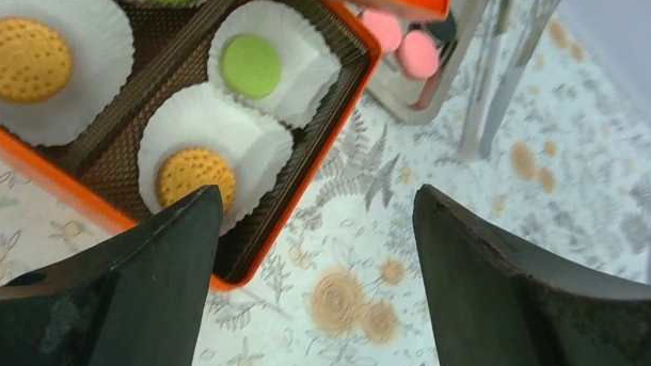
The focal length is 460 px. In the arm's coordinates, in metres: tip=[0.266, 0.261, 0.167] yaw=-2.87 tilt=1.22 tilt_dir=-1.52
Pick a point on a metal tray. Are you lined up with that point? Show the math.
Metal tray: pixel (411, 98)
Where the gripper would land, going straight down: (186, 232)
Offset right in the image ≈ 0.190 m
Offset up in the image ≈ 0.124 m
Image right, in the arm's axes = (cos(yaw), sin(yaw)) = (cos(-2.87), sin(-2.87)) = (-0.963, -0.268)
Image up, in the arm's axes = (-sin(yaw), cos(yaw)) = (0.268, -0.963)
Move = offset right × image right + offset up × image up = 0.190 × (-0.963, -0.268) + 0.124 × (0.268, -0.963) = (-0.150, -0.170) m
Target = tip + move = (0.266, 0.261) + (-0.150, -0.170) = (0.116, 0.091) m
Distance to move = √((-0.150)² + (-0.170)²) = 0.227 m
Lined up (within 0.02 m)? 0.227 ≥ 0.02, so no
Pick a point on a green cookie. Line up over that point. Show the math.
Green cookie: pixel (251, 63)
Where the gripper would land, going straight down: (186, 232)
Offset right in the image ≈ 0.034 m
Offset up in the image ≈ 0.117 m
Image right, in the arm's axes = (cos(yaw), sin(yaw)) = (cos(-2.87), sin(-2.87)) = (-0.963, -0.268)
Image up, in the arm's axes = (-sin(yaw), cos(yaw)) = (0.268, -0.963)
Move = offset right × image right + offset up × image up = 0.034 × (-0.963, -0.268) + 0.117 × (0.268, -0.963) = (-0.001, -0.122) m
Target = tip + move = (0.266, 0.261) + (-0.001, -0.122) = (0.265, 0.139) m
Distance to move = √((-0.001)² + (-0.122)²) = 0.122 m
Lined up before moving (within 0.02 m)? 0.122 ≥ 0.02, so no
